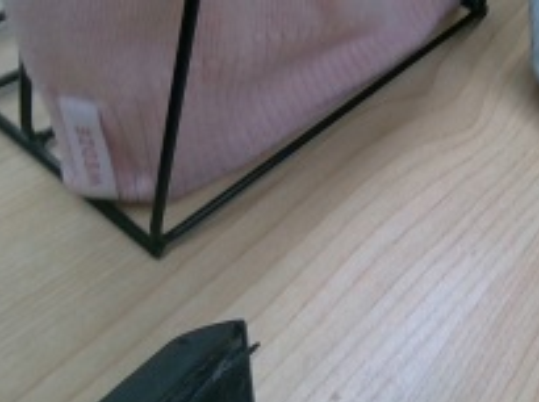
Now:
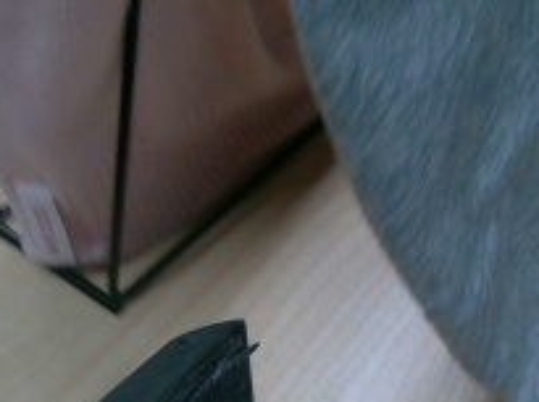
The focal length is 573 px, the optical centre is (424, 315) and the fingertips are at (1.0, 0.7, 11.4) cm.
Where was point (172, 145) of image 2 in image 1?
[236, 73]
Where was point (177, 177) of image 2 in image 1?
[237, 113]
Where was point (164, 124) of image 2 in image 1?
[232, 39]
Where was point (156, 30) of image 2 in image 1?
out of view
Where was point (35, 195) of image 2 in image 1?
[80, 112]
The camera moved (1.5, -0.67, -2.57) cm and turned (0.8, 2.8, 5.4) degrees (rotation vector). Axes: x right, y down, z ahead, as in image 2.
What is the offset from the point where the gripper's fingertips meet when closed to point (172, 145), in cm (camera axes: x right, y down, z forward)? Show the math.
In image 1: (236, 73)
Lens distortion: small
With the camera's turn undone = (236, 73) rotated by (-0.8, -2.8, -5.4) degrees = (184, 98)
Parallax in y = 98 − 145 = -47 px
Pixels from centre = 98 − 315 = -217 px
Depth = (focal length × move down − pixels from centre × move ahead) ÷ parallax = (573 × (-0.67) − (-217) × (-2.57)) ÷ (-47) = (-383.91 − 557.69) ÷ (-47) = -941.6 ÷ (-47) = 20.0 cm
Right of the camera = (x − centre x) × depth ÷ focal length = (172 − 424) × 20.0 ÷ 573 = -8.8 cm
Down from the camera = (y − centre y) × depth ÷ focal length = (145 − 315) × 20.0 ÷ 573 = -5.9 cm
Offset = (right, down, depth) − fingertips = (-8.8, -5.9, 20.0) − (1.0, 0.7, 11.4) = (-9.8, -6.6, 8.6) cm
Would closing now pinch that exact spot? no
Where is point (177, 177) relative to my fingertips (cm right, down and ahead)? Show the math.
In image 1: (237, 113)
Lens distortion: small
With the camera's turn undone = (237, 113) rotated by (-0.8, -2.8, -5.4) degrees = (188, 138)
Parallax in y = 138 − 177 = -39 px
Pixels from centre = 138 − 315 = -177 px
Depth = (focal length × move down − pixels from centre × move ahead) ÷ parallax = (573 × (-0.67) − (-177) × (-2.57)) ÷ (-39) = (-383.91 − 454.89) ÷ (-39) = -838.8 ÷ (-39) = 21.5 cm
Right of the camera = (x − centre x) × depth ÷ focal length = (177 − 424) × 21.5 ÷ 573 = -9.3 cm
Down from the camera = (y − centre y) × depth ÷ focal length = (177 − 315) × 21.5 ÷ 573 = -5.2 cm
Offset = (right, down, depth) − fingertips = (-9.3, -5.2, 21.5) − (1.0, 0.7, 11.4) = (-10.3, -5.9, 10.1) cm
Would closing now pinch that exact spot? no
